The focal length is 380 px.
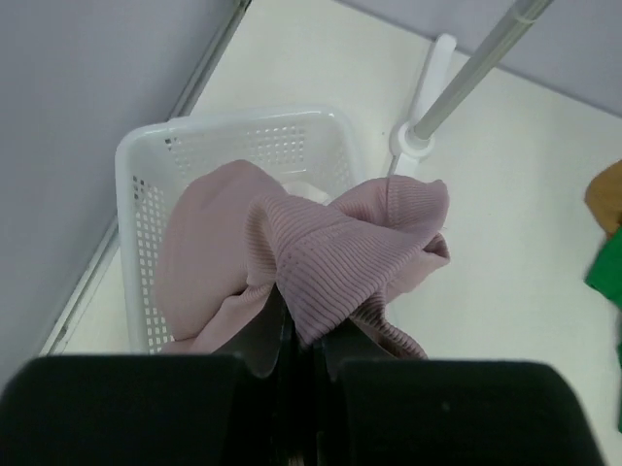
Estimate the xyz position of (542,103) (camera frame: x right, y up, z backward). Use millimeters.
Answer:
(363, 210, -591)

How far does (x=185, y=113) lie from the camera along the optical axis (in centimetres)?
54.7

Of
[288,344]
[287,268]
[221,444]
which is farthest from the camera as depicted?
[287,268]

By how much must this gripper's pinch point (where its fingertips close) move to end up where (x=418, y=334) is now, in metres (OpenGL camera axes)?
(0.141, -0.110, -0.348)

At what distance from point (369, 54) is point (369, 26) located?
5.1cm

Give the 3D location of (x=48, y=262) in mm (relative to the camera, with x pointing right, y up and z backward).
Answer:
(-312, -31, -442)

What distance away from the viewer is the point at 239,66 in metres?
0.559

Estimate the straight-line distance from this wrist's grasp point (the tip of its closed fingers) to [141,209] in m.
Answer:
0.329

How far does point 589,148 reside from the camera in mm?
581

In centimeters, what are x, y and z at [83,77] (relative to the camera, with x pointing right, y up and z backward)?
(-23.0, 16.0, -37.6)

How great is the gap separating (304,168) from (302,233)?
0.415m

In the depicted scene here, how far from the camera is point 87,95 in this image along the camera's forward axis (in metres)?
0.393

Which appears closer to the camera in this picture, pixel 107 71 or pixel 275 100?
pixel 107 71

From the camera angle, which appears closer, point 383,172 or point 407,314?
point 407,314

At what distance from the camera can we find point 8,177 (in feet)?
1.109

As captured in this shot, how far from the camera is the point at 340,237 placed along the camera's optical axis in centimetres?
11.4

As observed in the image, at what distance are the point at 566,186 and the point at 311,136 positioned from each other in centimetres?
39.7

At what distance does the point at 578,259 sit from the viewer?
54.0 cm

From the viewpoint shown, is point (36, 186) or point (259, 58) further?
point (259, 58)

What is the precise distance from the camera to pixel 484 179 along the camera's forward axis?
554mm

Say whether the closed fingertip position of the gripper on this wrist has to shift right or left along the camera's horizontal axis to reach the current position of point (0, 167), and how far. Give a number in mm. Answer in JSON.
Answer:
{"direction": "left", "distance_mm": 270}

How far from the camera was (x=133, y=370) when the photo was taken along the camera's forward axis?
0.109 feet

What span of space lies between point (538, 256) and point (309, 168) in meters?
0.349

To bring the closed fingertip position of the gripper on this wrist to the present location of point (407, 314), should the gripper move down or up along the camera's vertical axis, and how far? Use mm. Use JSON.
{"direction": "down", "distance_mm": 84}

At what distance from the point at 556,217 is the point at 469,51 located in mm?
289

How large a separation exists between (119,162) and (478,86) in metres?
0.525

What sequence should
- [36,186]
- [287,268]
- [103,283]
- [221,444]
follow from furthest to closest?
[103,283] > [36,186] > [287,268] > [221,444]
